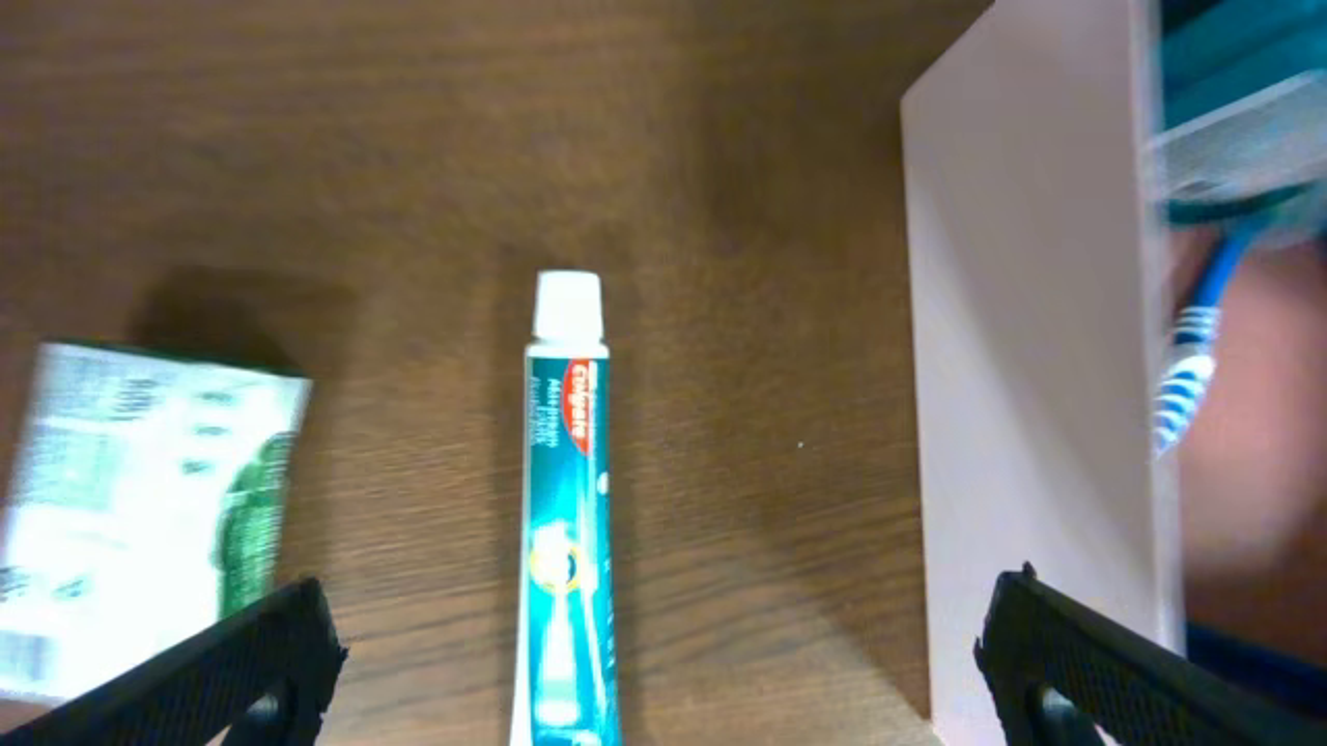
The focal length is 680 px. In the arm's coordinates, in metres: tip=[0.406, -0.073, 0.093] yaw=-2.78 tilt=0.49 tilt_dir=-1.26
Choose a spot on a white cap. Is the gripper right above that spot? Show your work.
White cap: pixel (569, 307)
Where the gripper would land: (651, 503)
Offset right in the picture ≈ -0.022 m
Offset up in the picture ≈ 0.054 m
Picture right, in the arm's axes = (cos(yaw), sin(yaw)) = (cos(-2.78), sin(-2.78)) = (-0.935, -0.354)
Picture up, in the arm's axes = (-sin(yaw), cos(yaw)) = (0.354, -0.935)
Move = offset right × picture right + offset up × picture up = -0.022 × (-0.935, -0.354) + 0.054 × (0.354, -0.935) = (0.040, -0.043) m
Goal = tip + move = (0.406, -0.073) + (0.040, -0.043) = (0.446, -0.116) m
Distance to move = √(0.040² + (-0.043)²) = 0.059 m
Lined up (within 0.02 m)? 0.059 ≥ 0.02, so no
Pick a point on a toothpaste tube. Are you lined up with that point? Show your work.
Toothpaste tube: pixel (565, 713)
Where the gripper would land: (651, 503)
Offset right in the picture ≈ -0.023 m
Offset up in the picture ≈ -0.054 m
Picture right, in the arm's axes = (cos(yaw), sin(yaw)) = (cos(-2.78), sin(-2.78)) = (-0.935, -0.354)
Picture up, in the arm's axes = (-sin(yaw), cos(yaw)) = (0.354, -0.935)
Move = offset right × picture right + offset up × picture up = -0.023 × (-0.935, -0.354) + (-0.054) × (0.354, -0.935) = (0.002, 0.059) m
Goal = tip + move = (0.406, -0.073) + (0.002, 0.059) = (0.408, -0.014) m
Distance to move = √(0.002² + 0.059²) = 0.059 m
Lined up (within 0.02 m)? 0.059 ≥ 0.02, so no
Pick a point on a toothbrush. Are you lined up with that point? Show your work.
Toothbrush: pixel (1191, 369)
Where the gripper would land: (651, 503)
Offset right in the picture ≈ 0.162 m
Offset up in the picture ≈ 0.040 m
Picture right, in the arm's axes = (cos(yaw), sin(yaw)) = (cos(-2.78), sin(-2.78)) = (-0.935, -0.354)
Picture up, in the arm's axes = (-sin(yaw), cos(yaw)) = (0.354, -0.935)
Move = offset right × picture right + offset up × picture up = 0.162 × (-0.935, -0.354) + 0.040 × (0.354, -0.935) = (-0.137, -0.095) m
Goal = tip + move = (0.406, -0.073) + (-0.137, -0.095) = (0.269, -0.168) m
Distance to move = √((-0.137)² + (-0.095)²) = 0.167 m
Lined up (within 0.02 m)? 0.167 ≥ 0.02, so no
